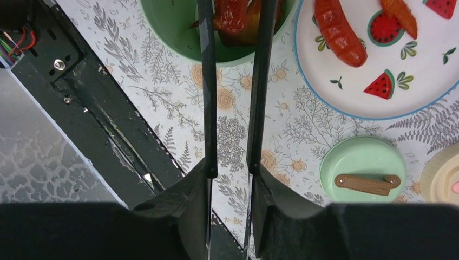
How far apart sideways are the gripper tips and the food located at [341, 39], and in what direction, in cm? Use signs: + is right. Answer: 12.0
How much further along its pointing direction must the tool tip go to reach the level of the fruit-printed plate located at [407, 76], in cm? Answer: 15.1
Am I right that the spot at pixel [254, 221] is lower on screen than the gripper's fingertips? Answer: yes
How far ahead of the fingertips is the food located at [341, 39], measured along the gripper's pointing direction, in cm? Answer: 15.8
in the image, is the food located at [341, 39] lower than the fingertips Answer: no
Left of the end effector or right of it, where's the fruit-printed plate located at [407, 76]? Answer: right
